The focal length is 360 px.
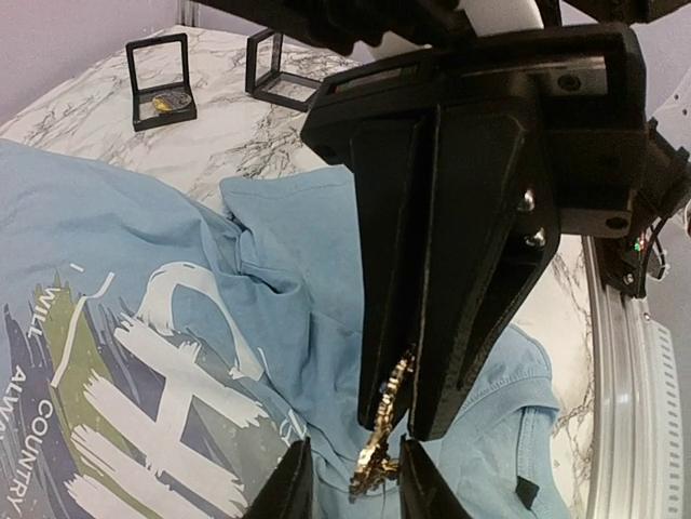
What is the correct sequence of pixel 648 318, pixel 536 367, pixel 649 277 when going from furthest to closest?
pixel 649 277 > pixel 648 318 > pixel 536 367

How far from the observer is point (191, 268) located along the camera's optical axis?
233mm

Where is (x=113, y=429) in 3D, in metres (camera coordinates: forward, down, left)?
(0.162, 0.093, 0.135)

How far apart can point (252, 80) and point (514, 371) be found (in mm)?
386

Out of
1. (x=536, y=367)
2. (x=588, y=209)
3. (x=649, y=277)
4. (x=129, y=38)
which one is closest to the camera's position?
(x=588, y=209)

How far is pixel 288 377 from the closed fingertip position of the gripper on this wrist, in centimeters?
10.9

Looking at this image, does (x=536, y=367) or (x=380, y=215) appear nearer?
(x=380, y=215)

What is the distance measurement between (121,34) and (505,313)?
0.668 metres

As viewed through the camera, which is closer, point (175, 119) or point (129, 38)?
point (175, 119)

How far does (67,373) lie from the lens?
171 millimetres

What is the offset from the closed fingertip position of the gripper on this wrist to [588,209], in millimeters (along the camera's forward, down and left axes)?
(3, -71, -72)

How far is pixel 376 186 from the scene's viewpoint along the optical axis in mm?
87

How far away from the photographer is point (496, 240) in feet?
0.238

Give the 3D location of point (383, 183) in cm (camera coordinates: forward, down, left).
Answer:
(8.5, -2.0, -0.8)

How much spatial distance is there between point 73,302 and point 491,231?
250mm

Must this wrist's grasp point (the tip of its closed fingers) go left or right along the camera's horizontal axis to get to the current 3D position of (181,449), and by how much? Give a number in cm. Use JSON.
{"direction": "left", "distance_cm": 9.4}

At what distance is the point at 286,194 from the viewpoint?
0.920ft

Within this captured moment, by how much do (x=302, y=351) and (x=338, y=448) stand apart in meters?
0.058

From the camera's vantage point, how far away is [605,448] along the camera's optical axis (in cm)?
21.0

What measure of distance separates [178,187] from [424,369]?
273 millimetres

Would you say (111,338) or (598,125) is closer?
(598,125)

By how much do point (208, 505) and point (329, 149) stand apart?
0.181 metres

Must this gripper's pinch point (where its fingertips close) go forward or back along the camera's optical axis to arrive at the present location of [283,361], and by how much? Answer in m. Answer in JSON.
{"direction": "forward", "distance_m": 0.108}

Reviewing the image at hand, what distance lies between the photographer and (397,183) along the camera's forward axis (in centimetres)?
8.3

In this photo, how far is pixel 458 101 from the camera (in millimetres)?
76

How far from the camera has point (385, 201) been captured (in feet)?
0.277

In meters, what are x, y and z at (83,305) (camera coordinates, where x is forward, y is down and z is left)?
(0.193, 0.026, 0.176)
